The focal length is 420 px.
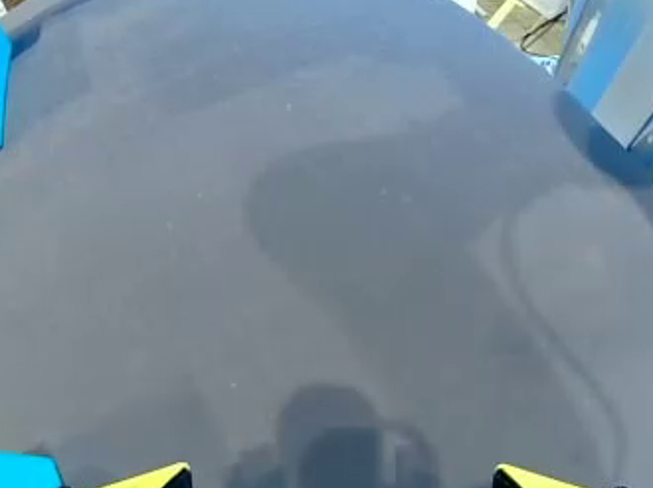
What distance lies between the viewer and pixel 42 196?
1.229ft

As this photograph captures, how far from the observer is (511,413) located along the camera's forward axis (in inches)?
10.23

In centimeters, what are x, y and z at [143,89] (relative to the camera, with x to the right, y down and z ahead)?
(-21.5, -19.0, 44.2)

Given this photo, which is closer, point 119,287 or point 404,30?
point 119,287

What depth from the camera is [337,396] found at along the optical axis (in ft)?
0.893

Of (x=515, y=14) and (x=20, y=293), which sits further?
(x=515, y=14)

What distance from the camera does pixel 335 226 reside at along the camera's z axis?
33.7 centimetres

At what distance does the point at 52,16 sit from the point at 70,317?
0.689 m

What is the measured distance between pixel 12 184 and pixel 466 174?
1.615 ft

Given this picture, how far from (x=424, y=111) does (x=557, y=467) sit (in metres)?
0.342

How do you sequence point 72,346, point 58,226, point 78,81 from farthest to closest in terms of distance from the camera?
point 78,81 > point 58,226 > point 72,346

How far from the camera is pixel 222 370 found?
28.3cm

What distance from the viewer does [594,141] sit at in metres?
0.388

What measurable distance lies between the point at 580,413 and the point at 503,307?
0.105 metres

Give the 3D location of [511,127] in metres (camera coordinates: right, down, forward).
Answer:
(0.187, -0.127, 0.392)

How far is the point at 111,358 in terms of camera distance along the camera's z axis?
0.289m

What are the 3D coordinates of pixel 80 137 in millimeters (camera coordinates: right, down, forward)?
(-280, -133, 412)

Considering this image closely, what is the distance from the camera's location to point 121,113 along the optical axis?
1.391 feet

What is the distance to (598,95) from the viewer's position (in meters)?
0.648

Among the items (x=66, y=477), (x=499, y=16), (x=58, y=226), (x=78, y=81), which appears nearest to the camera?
(x=66, y=477)

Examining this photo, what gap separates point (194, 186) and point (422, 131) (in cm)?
21.7

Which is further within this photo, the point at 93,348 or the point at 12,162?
the point at 12,162

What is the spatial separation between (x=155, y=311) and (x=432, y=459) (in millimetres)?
234
